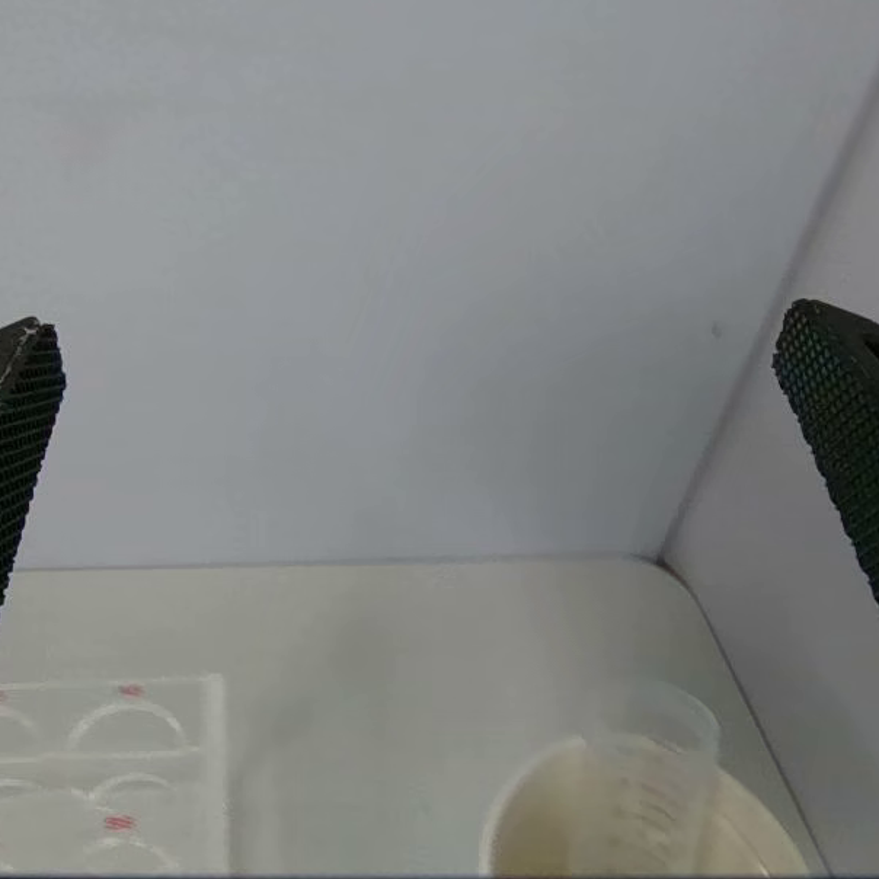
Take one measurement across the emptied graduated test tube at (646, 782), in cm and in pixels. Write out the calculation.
Actual size ≈ 3.0 cm
Edge pixels: (586, 774), (713, 791)
Apparent size = √((713 − 586)² + (791 − 774)²) = 128 px
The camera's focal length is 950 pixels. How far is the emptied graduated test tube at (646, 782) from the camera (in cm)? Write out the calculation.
Depth = focal length × actual size ÷ apparent size = 950 × 3.0 ÷ 128 = 22.3 cm
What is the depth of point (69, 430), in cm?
33.0
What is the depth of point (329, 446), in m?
0.351
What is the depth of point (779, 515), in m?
0.330
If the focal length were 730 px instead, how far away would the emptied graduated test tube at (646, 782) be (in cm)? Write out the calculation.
Depth = focal length × actual size ÷ apparent size = 730 × 3.0 ÷ 128 = 17.1 cm
